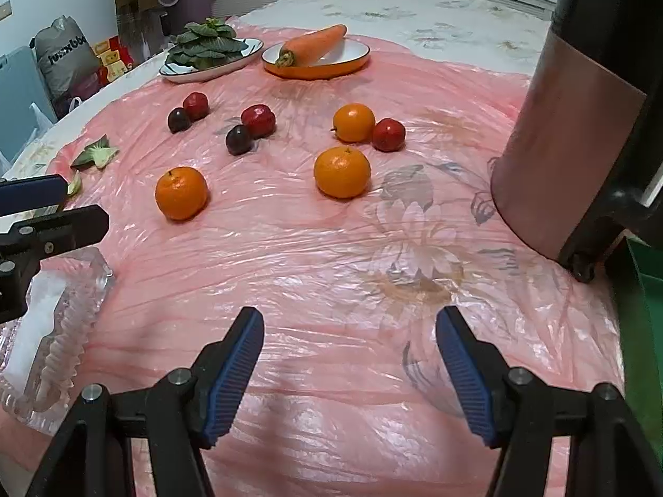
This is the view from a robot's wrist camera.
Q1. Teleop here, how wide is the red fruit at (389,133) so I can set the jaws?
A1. 30 mm

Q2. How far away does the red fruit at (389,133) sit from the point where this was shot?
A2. 284 mm

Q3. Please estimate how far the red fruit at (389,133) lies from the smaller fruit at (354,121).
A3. 36 mm

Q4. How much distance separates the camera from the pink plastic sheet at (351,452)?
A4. 120 mm

